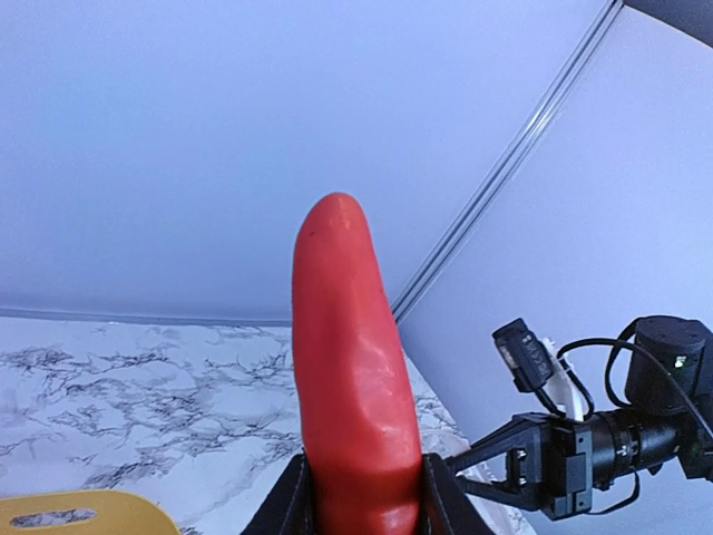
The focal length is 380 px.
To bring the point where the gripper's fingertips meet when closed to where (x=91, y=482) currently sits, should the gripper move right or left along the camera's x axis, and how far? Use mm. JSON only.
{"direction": "left", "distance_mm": 295}

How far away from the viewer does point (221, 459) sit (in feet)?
1.357

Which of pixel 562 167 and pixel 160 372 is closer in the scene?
pixel 160 372

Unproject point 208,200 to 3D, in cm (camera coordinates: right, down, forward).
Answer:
(-20.8, -10.0, 47.2)

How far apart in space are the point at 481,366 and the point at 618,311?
30.7 centimetres

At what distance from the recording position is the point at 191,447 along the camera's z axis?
1.323ft

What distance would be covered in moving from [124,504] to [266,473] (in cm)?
22.9

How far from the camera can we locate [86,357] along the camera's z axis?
0.403 meters

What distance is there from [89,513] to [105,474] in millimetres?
96

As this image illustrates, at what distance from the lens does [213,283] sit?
0.571 metres

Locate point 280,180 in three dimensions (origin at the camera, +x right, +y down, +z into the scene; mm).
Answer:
(-118, -134, 513)

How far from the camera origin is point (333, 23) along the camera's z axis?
1.283ft

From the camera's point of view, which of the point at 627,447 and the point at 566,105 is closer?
the point at 627,447

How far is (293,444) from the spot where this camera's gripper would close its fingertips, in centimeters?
45.7

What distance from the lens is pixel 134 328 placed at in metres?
0.488

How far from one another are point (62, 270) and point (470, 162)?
2.358ft

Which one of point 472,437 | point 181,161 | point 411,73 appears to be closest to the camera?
point 181,161

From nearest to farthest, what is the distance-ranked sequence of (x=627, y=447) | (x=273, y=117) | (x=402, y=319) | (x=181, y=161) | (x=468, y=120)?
1. (x=627, y=447)
2. (x=181, y=161)
3. (x=273, y=117)
4. (x=468, y=120)
5. (x=402, y=319)

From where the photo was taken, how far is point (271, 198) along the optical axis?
0.527m

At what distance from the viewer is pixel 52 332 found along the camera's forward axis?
15.40 inches

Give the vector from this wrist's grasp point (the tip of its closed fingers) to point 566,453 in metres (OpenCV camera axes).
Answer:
(0.133, 0.065, 0.112)

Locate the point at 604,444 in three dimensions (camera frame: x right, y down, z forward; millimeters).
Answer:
(174, 122, 214)

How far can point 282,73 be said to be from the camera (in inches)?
15.99

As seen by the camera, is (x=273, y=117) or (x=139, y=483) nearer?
(x=139, y=483)

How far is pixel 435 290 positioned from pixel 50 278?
75.4 centimetres

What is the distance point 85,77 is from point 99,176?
4.85 inches

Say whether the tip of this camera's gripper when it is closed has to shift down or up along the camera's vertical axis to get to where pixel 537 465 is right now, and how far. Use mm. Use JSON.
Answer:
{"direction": "down", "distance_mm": 80}
